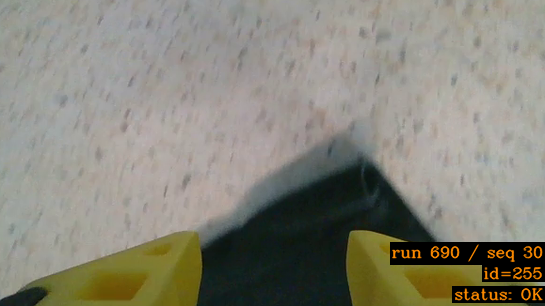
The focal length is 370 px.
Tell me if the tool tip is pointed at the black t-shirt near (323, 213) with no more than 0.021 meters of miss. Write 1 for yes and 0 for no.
0
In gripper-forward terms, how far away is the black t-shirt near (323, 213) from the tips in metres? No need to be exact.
0.04
